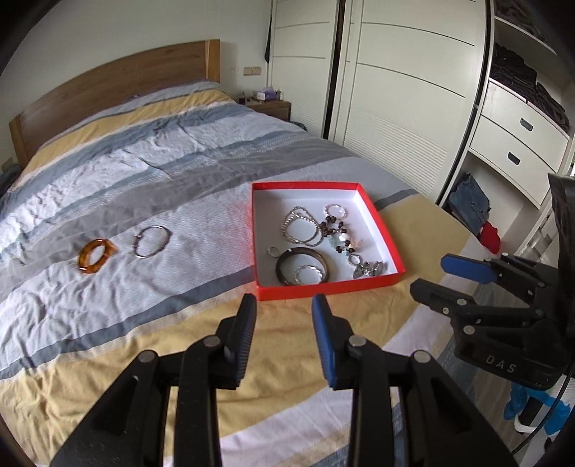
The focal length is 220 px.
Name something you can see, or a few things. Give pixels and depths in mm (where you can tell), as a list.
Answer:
- red box (381, 225): 338 mm
- striped bedspread (144, 172): 486 mm
- amber bangle (86, 257)
- thin silver bangle (166, 235)
- dark bangle (282, 258)

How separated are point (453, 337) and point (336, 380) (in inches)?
11.21

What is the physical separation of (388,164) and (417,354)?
132.2 cm

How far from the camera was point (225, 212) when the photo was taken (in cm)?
37.6

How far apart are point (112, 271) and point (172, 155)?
42.7 centimetres

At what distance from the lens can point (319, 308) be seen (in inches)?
4.16

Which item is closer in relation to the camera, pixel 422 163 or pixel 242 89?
pixel 422 163

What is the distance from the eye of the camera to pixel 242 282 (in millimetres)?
288

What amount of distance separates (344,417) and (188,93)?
5.306ft

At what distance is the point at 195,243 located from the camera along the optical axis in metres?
0.326

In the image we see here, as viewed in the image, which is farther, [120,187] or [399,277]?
[120,187]

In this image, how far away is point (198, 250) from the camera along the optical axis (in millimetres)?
317

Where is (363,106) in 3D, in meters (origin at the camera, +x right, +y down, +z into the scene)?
(0.483, -0.821, 1.099)

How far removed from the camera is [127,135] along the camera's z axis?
0.754 m

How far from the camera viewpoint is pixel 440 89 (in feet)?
2.151

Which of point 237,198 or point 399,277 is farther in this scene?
point 237,198

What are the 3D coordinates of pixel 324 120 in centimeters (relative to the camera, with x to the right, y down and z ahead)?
(28.9, -87.8, 141.0)

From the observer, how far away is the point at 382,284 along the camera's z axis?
0.288 m
